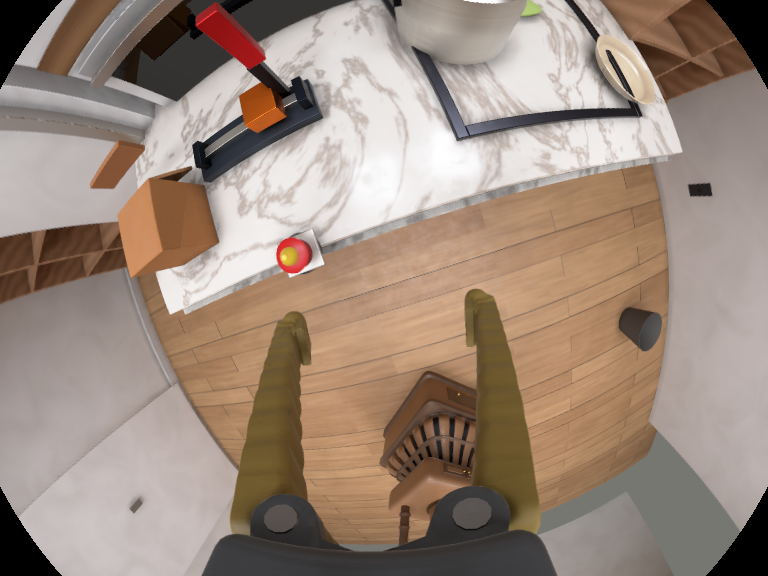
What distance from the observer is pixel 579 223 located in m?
1.17

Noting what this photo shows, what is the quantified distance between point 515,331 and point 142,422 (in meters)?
2.71

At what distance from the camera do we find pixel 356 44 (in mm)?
328

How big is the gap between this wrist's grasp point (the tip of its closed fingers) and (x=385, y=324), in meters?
1.18

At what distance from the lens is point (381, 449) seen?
5.319ft

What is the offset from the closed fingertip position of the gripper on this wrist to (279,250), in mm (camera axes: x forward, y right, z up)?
(142, -161, 87)

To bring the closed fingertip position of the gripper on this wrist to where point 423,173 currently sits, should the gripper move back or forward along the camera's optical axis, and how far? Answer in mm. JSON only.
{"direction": "forward", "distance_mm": 146}

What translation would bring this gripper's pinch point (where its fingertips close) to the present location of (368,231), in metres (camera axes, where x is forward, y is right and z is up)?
(0.223, -0.029, 0.131)

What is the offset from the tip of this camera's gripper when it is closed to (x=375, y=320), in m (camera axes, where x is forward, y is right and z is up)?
(1.173, -0.048, -0.146)

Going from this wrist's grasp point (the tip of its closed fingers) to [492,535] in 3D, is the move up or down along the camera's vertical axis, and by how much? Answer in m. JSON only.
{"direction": "down", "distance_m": 0.018}

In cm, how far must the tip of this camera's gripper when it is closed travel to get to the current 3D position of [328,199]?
25.9

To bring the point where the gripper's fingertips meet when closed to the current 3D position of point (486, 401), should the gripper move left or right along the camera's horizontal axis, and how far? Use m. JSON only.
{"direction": "right", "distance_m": 0.037}

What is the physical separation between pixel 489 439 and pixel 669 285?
241.3 cm

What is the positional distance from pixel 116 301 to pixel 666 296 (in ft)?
14.41

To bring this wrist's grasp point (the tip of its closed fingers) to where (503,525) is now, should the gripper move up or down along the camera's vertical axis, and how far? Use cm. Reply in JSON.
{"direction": "down", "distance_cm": 2.1}

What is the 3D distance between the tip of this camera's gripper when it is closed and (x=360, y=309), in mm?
1177

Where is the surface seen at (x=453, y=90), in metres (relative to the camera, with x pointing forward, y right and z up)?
(0.338, 0.116, 0.331)

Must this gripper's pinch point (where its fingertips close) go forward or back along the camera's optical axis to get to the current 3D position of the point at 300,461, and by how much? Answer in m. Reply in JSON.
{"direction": "back", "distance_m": 0.144}

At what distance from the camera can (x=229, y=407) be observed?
1701 mm

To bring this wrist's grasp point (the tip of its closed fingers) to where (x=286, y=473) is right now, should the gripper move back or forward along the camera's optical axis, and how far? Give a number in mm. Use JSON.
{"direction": "back", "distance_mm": 168}
